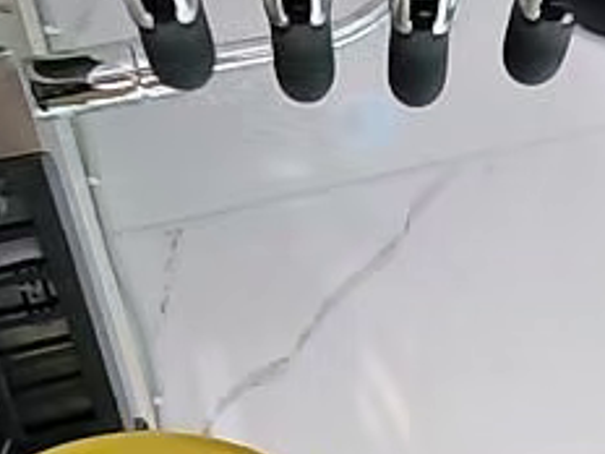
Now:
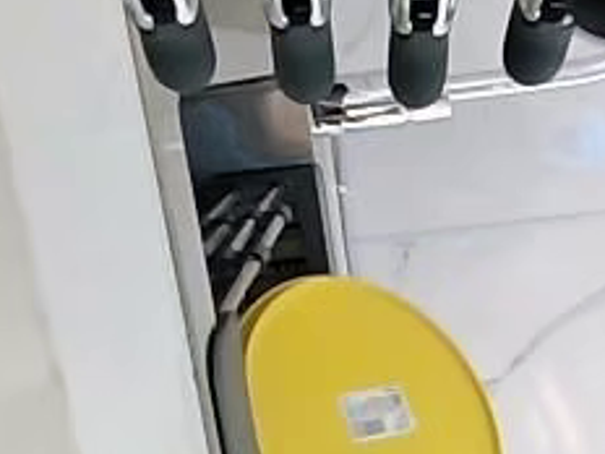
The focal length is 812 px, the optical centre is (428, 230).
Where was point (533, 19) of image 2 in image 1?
on the gripper
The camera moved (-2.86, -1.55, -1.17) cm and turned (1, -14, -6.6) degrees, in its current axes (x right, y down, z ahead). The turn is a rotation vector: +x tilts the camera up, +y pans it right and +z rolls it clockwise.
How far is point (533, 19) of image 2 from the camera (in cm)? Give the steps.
Same point in image 1: it moves with the camera, so can't triangulate
Estimated depth ~ 15.3 cm
